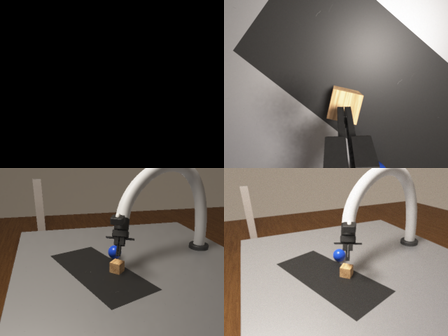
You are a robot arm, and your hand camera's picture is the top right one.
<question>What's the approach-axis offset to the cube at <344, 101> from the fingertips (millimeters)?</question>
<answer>24 millimeters</answer>
